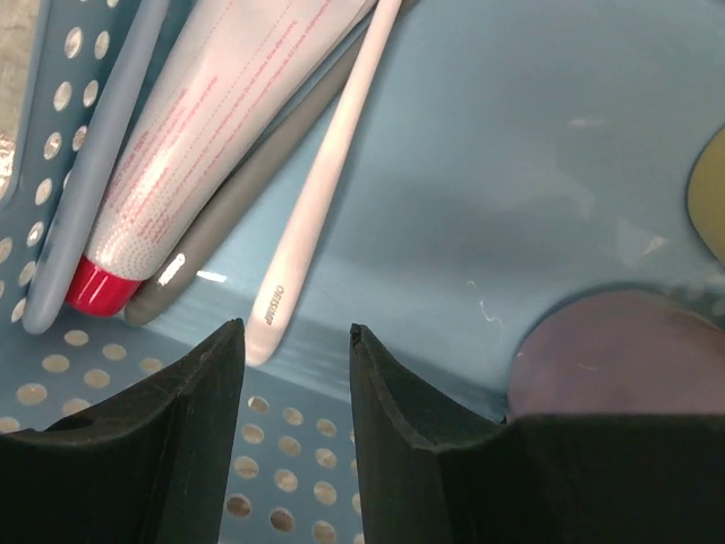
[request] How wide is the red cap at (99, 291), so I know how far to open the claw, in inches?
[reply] 0.7 in.
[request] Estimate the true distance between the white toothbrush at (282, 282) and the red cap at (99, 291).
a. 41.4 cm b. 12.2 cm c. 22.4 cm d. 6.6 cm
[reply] d
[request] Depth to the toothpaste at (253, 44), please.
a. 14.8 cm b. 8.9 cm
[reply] a
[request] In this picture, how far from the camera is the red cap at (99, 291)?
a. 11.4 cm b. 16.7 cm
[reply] b
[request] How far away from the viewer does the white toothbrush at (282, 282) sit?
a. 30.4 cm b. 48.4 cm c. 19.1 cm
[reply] c
